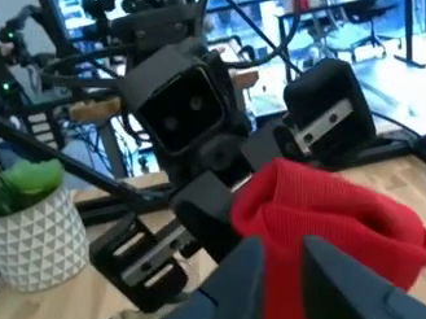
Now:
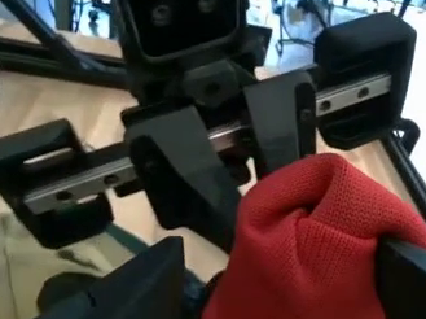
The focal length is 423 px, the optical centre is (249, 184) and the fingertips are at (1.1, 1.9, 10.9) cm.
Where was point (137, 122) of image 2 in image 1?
[176, 194]
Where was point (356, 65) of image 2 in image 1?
[320, 102]
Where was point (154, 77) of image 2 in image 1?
[182, 165]
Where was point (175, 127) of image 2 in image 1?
[201, 188]
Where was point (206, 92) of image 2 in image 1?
[216, 160]
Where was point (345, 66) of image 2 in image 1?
[312, 107]
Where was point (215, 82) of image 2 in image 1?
[220, 150]
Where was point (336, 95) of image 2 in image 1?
[312, 127]
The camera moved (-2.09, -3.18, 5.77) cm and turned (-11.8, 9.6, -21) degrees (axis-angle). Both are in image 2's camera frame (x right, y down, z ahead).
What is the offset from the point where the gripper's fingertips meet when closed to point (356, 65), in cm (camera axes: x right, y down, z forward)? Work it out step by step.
Same point in image 1: (320, 102)
Lens distortion: small
Without the rotation = (320, 102) rotated by (11.8, -9.6, 21) degrees = (293, 31)
Disparity in x = 293 - 356 = -63 px
Pixels from centre = 293 - 249 = 44 px
Depth = (focal length × move right - pixels from centre × move ahead) / disparity = (423 × (-2.09) - 44 × 5.77) / (-63) = (-884.07 - 253.88) / (-63) = -1137.95 / (-63) = 18.1 cm
Right of the camera = (x - centre x) × depth / focal length = (356 - 249) × 18.1 / 423 = 4.6 cm
Down from the camera = (y - centre y) × depth / focal length = (65 - 184) × 18.1 / 423 = -5.1 cm
From the fingertips = (right, down, depth) - fingertips = (4.6, -5.1, 18.1) - (1.1, 1.9, 10.9) = (3.5, -7.0, 7.2) cm
Between the fingers? no
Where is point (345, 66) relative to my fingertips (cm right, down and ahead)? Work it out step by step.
Same point in image 1: (312, 107)
Lens distortion: small
Without the rotation = (312, 107) rotated by (11.8, -9.6, 21) degrees = (284, 33)
Disparity in x = 284 - 345 = -61 px
Pixels from centre = 284 - 249 = 35 px
Depth = (focal length × move right - pixels from centre × move ahead) / disparity = (423 × (-2.09) - 35 × 5.77) / (-61) = (-884.07 - 201.95) / (-61) = -1086.02 / (-61) = 17.8 cm
Right of the camera = (x - centre x) × depth / focal length = (345 - 249) × 17.8 / 423 = 4.0 cm
Down from the camera = (y - centre y) × depth / focal length = (66 - 184) × 17.8 / 423 = -5.0 cm
From the fingertips = (right, down, depth) - fingertips = (4.0, -5.0, 17.8) - (1.1, 1.9, 10.9) = (2.9, -6.9, 6.9) cm
Between the fingers? no
